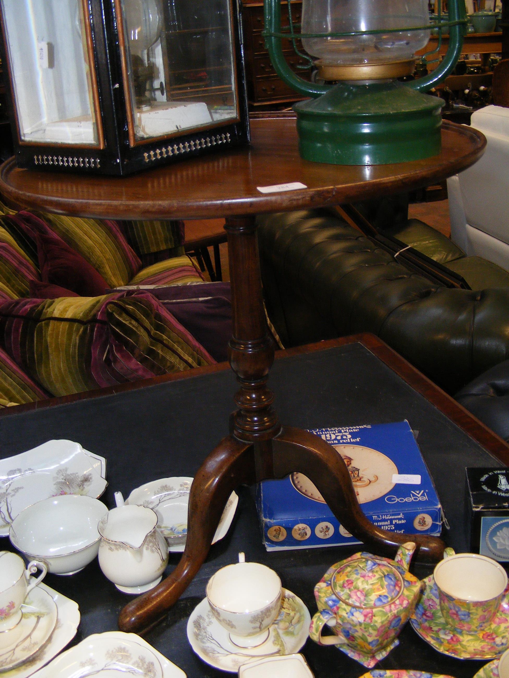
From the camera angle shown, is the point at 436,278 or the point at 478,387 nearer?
the point at 478,387

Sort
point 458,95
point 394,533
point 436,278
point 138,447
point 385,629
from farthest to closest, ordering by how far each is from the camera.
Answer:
point 458,95, point 436,278, point 138,447, point 394,533, point 385,629

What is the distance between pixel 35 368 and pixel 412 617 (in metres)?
0.84

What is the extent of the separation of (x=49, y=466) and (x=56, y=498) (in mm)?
97

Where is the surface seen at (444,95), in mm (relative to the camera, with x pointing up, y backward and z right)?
(1990, -5227, 1554)

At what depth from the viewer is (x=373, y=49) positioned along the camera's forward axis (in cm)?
73

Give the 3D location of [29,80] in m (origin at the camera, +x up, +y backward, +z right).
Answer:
(0.29, -0.71, -0.25)

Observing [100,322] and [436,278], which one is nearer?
[100,322]

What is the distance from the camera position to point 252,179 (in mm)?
611

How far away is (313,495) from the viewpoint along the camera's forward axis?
3.05ft

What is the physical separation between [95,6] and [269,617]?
66 centimetres

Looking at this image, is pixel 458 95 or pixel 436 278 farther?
pixel 458 95

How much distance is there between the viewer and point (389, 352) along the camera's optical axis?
4.27 feet

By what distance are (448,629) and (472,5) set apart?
6287mm

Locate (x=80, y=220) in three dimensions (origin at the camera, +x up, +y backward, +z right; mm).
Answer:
(415, -2240, -609)

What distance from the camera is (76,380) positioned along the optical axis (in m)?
1.29

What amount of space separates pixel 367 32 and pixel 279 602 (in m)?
0.59

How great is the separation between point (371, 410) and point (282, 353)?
0.28m

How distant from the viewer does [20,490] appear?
3.26 feet

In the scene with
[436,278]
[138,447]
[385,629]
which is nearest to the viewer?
[385,629]

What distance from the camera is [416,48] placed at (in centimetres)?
73

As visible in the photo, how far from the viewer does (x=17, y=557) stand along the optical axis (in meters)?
0.80

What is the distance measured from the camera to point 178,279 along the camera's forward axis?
2248 mm
